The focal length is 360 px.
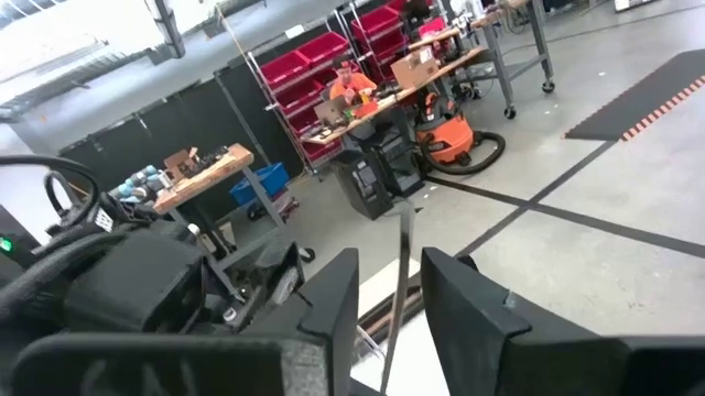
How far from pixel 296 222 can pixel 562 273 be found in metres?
2.644

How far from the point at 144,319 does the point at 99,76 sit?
5.168 meters

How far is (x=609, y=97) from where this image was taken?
9.591 ft

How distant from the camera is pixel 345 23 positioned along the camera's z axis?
176.04 inches

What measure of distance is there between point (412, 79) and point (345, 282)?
3268mm

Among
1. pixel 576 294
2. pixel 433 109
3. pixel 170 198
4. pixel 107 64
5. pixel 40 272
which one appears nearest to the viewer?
pixel 40 272

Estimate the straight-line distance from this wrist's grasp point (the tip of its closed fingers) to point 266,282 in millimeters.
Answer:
129

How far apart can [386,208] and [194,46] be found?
3224 millimetres

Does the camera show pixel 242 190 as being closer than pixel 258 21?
Yes

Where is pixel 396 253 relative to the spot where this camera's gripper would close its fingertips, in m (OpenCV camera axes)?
(0.280, 0.348, 2.341)

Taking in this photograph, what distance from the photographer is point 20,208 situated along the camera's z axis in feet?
13.731

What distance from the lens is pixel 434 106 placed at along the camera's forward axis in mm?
3153

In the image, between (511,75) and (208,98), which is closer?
(511,75)

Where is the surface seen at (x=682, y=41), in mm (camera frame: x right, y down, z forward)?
(2954, -1432, 3174)

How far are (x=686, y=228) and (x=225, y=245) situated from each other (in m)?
2.922

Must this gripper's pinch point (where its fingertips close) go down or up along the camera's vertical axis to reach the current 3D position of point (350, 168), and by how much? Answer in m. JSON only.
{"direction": "up", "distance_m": 0.274}

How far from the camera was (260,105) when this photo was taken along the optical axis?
14.635ft

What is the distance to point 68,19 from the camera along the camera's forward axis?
315.2 centimetres

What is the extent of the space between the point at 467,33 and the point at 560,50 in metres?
2.123

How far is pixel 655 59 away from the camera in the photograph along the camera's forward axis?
3.107 metres

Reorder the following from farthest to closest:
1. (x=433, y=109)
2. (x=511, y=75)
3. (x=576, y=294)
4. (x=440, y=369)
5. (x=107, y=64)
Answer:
(x=107, y=64) → (x=511, y=75) → (x=433, y=109) → (x=576, y=294) → (x=440, y=369)

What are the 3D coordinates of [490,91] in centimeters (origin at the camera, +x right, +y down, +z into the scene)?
(172.6, -136.8, 446.4)

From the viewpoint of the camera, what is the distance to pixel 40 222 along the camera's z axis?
4.285 meters

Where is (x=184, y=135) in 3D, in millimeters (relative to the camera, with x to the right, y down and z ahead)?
(-2061, -786, 4312)

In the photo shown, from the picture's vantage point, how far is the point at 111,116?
4.270 m

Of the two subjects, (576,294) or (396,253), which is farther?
(396,253)

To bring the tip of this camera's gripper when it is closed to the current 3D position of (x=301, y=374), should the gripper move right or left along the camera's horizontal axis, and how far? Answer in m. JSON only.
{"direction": "left", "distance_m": 0.017}
